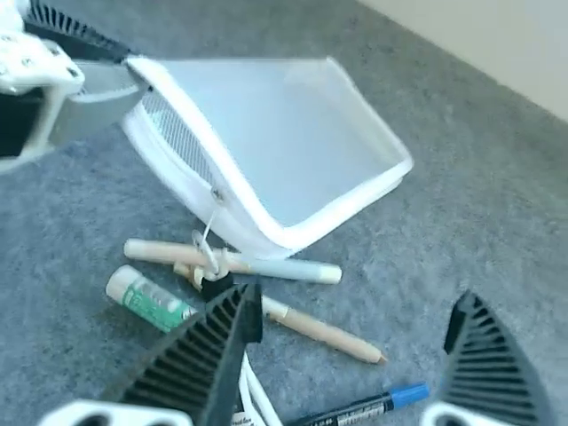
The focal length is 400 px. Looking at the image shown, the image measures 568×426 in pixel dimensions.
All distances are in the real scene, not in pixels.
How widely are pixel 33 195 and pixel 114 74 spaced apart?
0.14 m

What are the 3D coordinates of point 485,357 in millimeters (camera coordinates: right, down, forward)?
(43, 32, 90)

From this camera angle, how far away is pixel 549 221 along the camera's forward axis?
0.34m

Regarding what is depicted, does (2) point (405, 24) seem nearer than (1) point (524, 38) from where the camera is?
No

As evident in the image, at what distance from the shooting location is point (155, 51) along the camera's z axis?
0.39 metres

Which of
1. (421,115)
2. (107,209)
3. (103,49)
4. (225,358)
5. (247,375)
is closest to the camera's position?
(225,358)

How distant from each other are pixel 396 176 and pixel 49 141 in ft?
0.79

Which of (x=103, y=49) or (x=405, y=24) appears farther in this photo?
(x=405, y=24)

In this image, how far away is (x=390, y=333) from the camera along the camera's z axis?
0.848ft

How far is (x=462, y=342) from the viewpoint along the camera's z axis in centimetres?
9.6

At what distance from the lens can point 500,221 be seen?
33.1cm

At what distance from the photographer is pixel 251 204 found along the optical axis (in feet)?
0.64

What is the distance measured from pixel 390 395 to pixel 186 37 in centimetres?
37.0

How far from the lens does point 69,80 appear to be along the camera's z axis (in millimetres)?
141

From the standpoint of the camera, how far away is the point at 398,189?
0.33 metres

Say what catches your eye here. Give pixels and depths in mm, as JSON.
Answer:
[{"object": "pencil", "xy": [323, 331], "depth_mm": 244}]

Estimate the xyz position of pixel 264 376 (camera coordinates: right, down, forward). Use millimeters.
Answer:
(-17, 94, 231)

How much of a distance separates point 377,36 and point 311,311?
1.149 ft
